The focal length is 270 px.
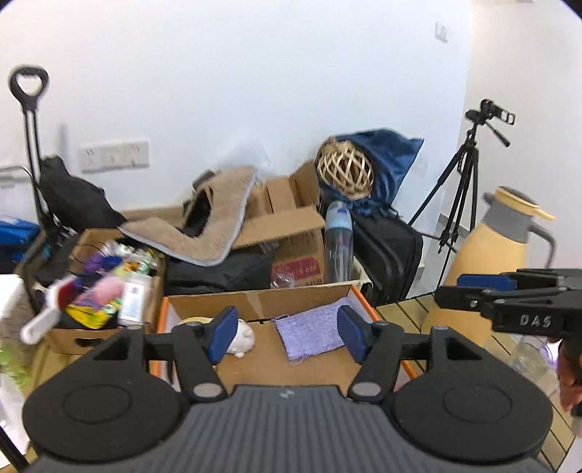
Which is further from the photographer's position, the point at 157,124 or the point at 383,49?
the point at 383,49

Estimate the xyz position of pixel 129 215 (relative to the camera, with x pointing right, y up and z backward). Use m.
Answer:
(-0.525, 0.095, -0.791)

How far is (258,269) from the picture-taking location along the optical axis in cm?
48.1

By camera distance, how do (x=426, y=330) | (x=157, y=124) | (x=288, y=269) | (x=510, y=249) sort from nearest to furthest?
(x=510, y=249), (x=426, y=330), (x=288, y=269), (x=157, y=124)

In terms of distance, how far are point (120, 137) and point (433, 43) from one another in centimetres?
132.4

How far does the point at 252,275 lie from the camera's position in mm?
478

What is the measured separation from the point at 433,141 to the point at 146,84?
1.199m

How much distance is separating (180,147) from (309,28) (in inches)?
23.84

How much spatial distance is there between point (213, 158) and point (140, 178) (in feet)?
0.858

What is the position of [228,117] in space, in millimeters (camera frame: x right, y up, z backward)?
(-191, 412, -799)

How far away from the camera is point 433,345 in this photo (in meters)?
0.077

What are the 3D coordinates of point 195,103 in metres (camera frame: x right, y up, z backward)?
(-0.292, 0.449, -0.744)

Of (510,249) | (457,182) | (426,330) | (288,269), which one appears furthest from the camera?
(457,182)

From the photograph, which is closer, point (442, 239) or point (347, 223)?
point (347, 223)

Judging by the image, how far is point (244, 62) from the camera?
2.377 feet

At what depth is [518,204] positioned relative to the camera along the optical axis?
0.938 feet

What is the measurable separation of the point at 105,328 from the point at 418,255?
84.2cm

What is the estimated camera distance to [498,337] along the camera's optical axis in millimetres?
453

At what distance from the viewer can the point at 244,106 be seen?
0.797 m

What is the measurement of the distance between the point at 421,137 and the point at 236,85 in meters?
0.817

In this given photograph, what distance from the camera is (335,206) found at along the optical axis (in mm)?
687

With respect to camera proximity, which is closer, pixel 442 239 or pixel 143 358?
pixel 143 358

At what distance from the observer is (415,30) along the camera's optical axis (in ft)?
2.593
